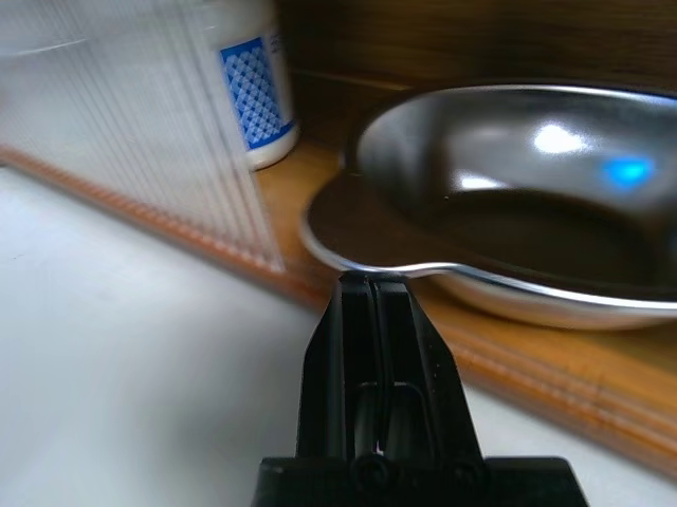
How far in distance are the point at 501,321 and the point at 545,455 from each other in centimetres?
4.7

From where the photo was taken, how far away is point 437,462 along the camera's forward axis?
0.203ft

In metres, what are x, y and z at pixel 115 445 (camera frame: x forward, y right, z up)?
(0.150, -0.079, -0.070)

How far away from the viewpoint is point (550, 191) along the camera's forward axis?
0.194 m

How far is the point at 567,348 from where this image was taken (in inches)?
5.08

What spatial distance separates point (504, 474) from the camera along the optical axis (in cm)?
6.1

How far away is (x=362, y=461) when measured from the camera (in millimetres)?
60

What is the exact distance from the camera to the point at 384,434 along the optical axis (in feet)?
0.249

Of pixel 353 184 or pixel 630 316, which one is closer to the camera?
pixel 630 316

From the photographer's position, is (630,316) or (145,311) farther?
(145,311)

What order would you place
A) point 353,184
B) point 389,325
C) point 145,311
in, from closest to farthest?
point 389,325, point 353,184, point 145,311

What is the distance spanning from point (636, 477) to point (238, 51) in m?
0.240

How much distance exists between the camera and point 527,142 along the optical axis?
19.2cm

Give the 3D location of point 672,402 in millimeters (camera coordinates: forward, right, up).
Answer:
(130, 107, -47)

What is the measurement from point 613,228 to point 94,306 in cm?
24.2

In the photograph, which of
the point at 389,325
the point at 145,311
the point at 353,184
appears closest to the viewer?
the point at 389,325

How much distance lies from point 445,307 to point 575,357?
41mm

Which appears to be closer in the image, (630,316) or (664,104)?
(630,316)

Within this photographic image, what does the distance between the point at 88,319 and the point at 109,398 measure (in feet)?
0.166

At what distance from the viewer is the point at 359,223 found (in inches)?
4.59

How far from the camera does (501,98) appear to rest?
0.187 metres

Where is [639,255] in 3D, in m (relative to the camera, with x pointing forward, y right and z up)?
(0.163, 0.121, -0.001)
